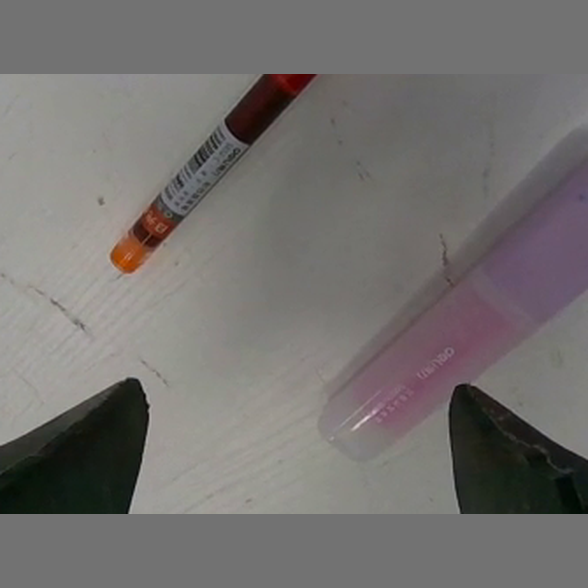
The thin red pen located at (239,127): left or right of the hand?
Easy: left.
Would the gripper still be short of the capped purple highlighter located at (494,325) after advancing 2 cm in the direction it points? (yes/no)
yes
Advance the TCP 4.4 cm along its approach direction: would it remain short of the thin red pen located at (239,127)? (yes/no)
yes
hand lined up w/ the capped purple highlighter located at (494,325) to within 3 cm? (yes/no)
no
